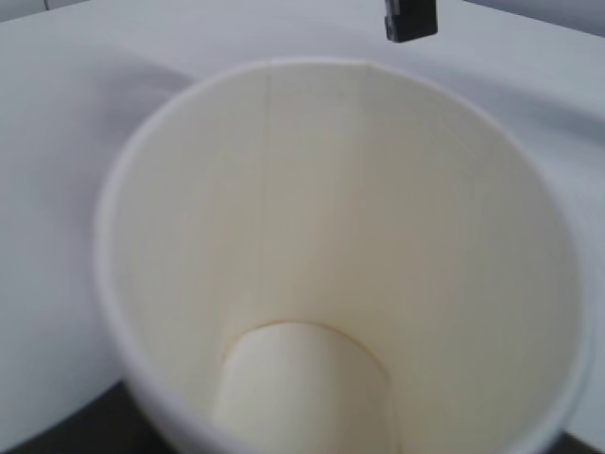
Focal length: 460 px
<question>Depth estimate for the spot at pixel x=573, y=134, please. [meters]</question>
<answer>around 0.329 m</answer>
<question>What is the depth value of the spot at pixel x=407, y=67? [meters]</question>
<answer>around 0.402 m</answer>
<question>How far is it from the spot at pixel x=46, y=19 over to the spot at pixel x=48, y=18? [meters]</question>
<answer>around 0.003 m</answer>
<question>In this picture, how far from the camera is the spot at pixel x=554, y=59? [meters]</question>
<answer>around 0.459 m</answer>
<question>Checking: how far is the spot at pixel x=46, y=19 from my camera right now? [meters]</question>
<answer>around 0.405 m</answer>
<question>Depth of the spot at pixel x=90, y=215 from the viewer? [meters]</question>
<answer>around 0.214 m</answer>
